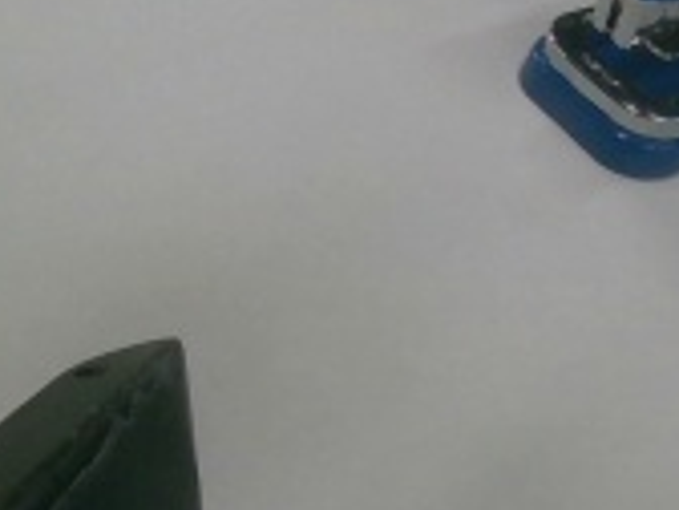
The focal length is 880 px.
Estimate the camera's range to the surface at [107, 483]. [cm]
8.0 centimeters.
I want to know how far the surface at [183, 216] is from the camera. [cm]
21.0 centimeters.
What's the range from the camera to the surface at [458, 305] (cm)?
19.5 centimeters.
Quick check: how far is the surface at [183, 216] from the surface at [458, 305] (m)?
0.066 meters.
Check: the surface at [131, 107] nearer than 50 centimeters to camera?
Yes.
